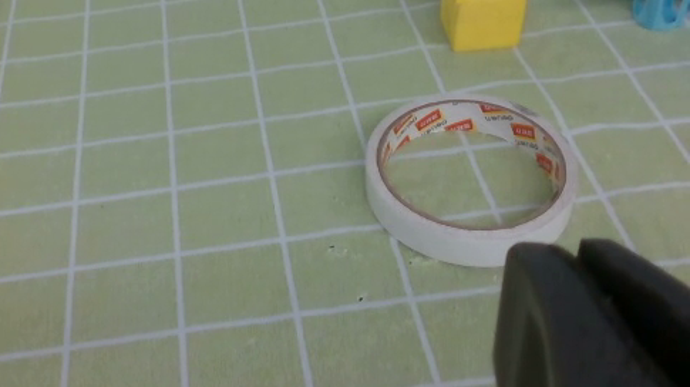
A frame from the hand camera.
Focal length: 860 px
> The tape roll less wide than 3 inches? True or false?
false
